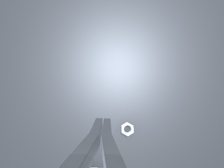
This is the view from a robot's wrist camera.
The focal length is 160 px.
Compare point (121, 35) with point (103, 167): which one is closer to the camera? Point (103, 167)
How far away from the viewer does the nut at pixel (130, 132) sit? Approximately 253 mm
From the camera, how far is point (179, 78)? Approximately 280 mm
Compute the depth of point (13, 91) in camera coordinates. Approximately 270 mm
How far apart, point to point, are the nut at pixel (130, 132) and point (175, 159)? Approximately 90 mm
Say whether point (8, 122) is located less than 100 mm from the camera that shot this. Answer yes or no. No
What is the distance between the camera and point (175, 159)? Approximately 256 mm
what depth is point (68, 47) at Approximately 286 mm
